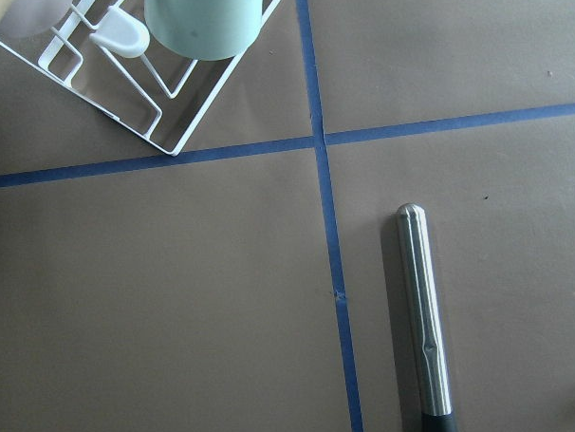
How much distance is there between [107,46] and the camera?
0.212 metres

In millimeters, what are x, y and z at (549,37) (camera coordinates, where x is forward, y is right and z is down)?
(381, 226, -154)

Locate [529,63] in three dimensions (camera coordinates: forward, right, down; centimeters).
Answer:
(38.0, 20.8, -13.1)

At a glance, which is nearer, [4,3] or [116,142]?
[4,3]

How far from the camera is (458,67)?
0.378 meters

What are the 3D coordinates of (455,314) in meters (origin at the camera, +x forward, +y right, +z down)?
(0.378, 0.144, 0.085)

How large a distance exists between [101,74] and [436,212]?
0.996 feet

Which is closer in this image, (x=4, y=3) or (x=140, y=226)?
(x=4, y=3)

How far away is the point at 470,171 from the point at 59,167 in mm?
345

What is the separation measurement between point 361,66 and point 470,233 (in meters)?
0.169

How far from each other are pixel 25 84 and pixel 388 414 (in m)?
0.411

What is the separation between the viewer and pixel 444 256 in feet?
1.239

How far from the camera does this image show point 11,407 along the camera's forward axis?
0.363 metres

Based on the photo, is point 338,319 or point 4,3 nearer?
point 4,3

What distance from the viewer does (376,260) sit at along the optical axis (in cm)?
37.5

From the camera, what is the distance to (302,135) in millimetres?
373

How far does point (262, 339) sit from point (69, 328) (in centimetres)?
16.0

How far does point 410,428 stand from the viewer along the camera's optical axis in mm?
376

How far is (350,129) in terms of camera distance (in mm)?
374

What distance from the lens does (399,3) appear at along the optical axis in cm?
37.5

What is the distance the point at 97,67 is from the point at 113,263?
162 millimetres
